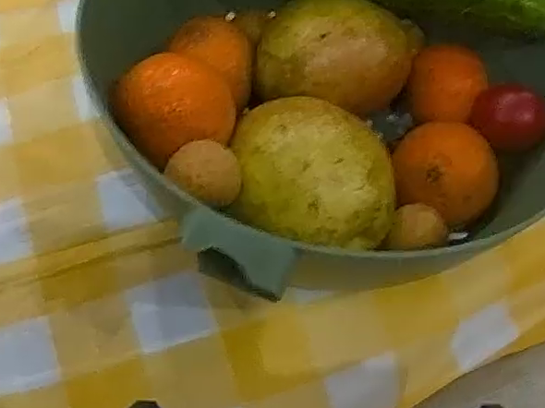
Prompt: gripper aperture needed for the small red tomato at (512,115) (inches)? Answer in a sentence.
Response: A grasp on the small red tomato at (512,115) requires a jaw opening of about 1.2 inches.

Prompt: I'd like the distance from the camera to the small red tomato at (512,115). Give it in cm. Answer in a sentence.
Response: The small red tomato at (512,115) lies at roughly 27.3 centimeters from the camera.

